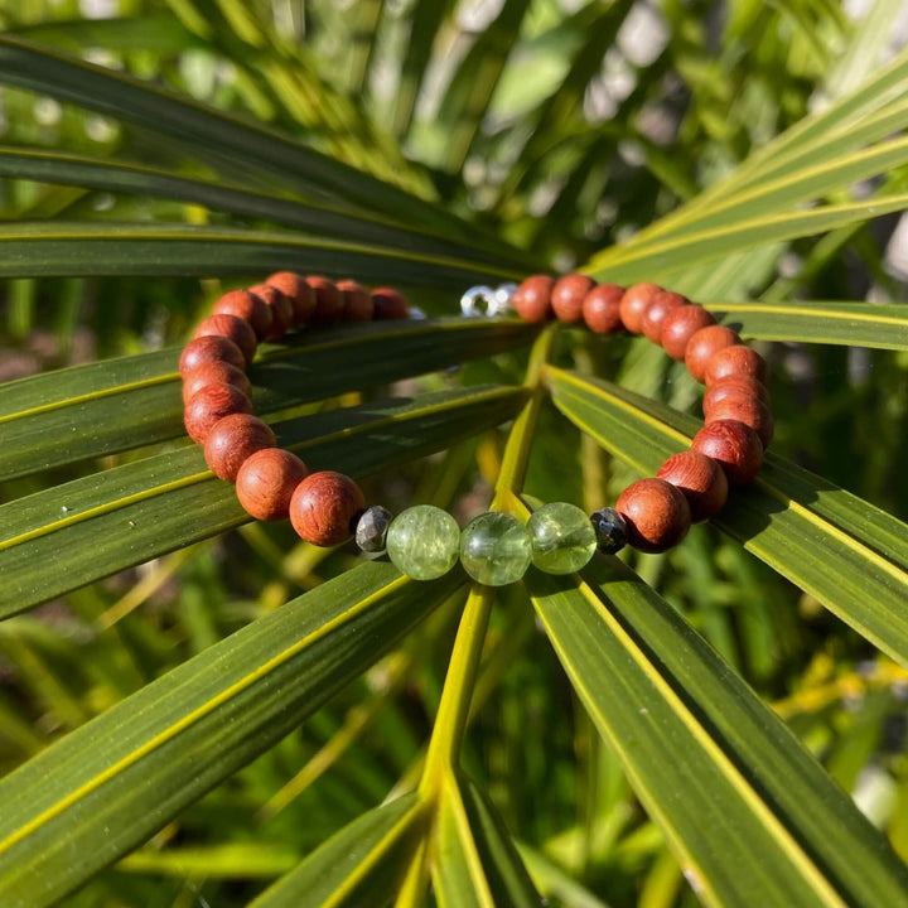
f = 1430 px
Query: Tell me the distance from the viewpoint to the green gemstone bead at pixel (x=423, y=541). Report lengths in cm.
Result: It's roughly 15.1cm from the lens.
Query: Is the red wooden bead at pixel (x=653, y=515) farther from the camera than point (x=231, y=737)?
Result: yes
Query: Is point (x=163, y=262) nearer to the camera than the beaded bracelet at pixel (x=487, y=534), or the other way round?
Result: The beaded bracelet at pixel (x=487, y=534), it seems.
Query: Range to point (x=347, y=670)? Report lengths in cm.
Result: It's roughly 14.0cm from the lens.
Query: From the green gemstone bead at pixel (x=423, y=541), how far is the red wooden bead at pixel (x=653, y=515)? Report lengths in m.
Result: Just about 0.026m.
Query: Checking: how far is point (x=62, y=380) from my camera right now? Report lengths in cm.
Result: The camera is 16.3cm from point (x=62, y=380).
